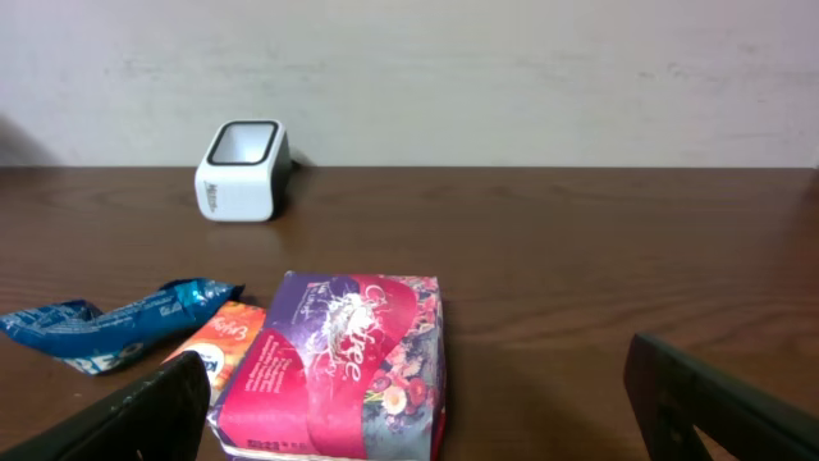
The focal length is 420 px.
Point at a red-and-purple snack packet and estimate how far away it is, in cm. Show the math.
Pixel: (334, 392)
Endpoints: (239, 367), (443, 365)
Span in the image = √((443 - 239)² + (367 - 365)²) = 204 px
True span ≈ 11.5 cm
Depth = focal length × true span / span in the image = 420 × 11.5 / 204 = 23.7 cm
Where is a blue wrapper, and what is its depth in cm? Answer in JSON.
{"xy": [95, 339], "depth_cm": 27.3}
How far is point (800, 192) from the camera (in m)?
0.518
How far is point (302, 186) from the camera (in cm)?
56.0
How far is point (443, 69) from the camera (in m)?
0.523
